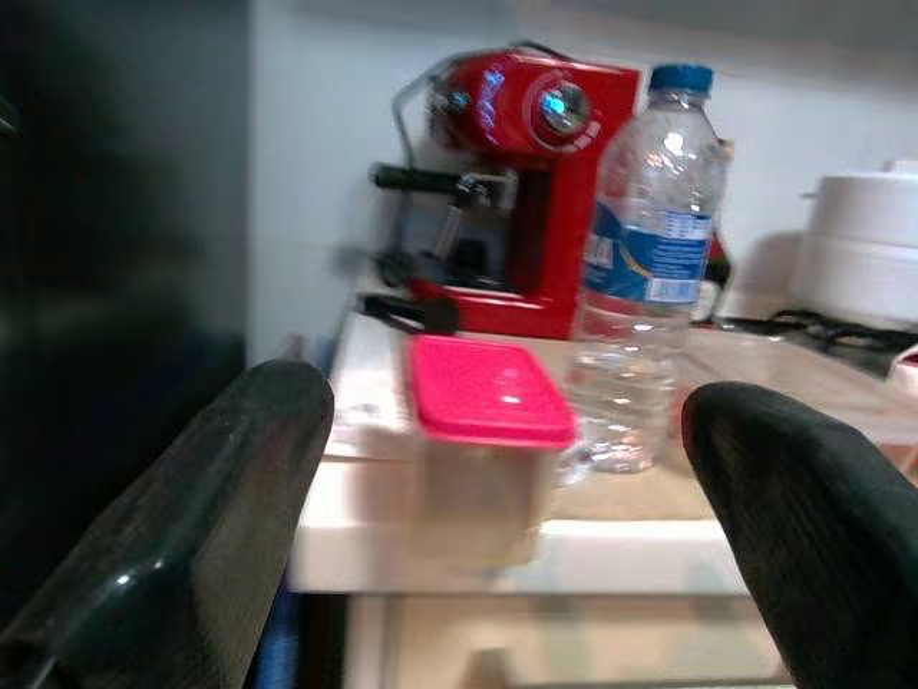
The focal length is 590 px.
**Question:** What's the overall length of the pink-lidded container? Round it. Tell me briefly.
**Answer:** I'd say 0.10 m.

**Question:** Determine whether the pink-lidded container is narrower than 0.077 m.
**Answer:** yes

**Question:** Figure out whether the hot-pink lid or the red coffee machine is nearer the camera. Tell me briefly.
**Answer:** It's the hot-pink lid.

